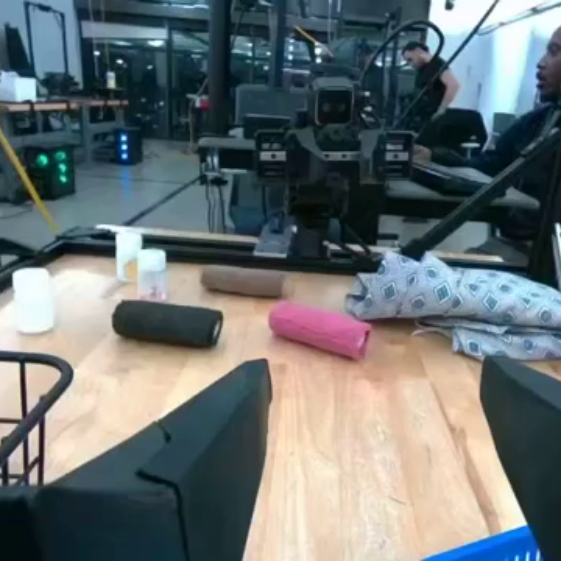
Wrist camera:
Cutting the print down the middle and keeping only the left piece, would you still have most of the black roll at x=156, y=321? yes
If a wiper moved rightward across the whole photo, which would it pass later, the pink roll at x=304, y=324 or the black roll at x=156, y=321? the pink roll
